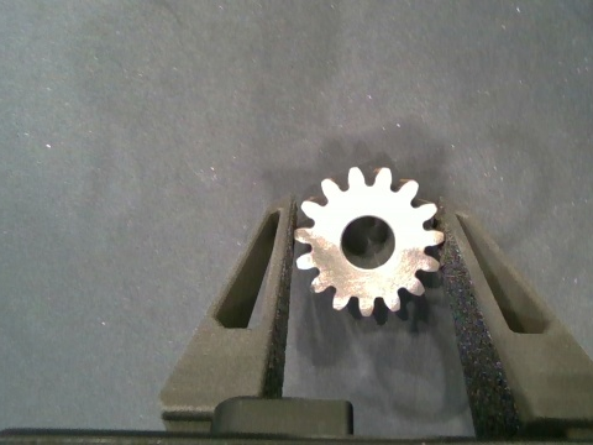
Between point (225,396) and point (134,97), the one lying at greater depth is point (134,97).
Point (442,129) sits 131 mm from the camera.
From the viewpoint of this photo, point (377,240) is 132 mm away.
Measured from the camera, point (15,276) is 151 mm away.
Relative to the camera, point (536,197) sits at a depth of 131 mm.
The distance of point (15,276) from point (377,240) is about 129 mm.
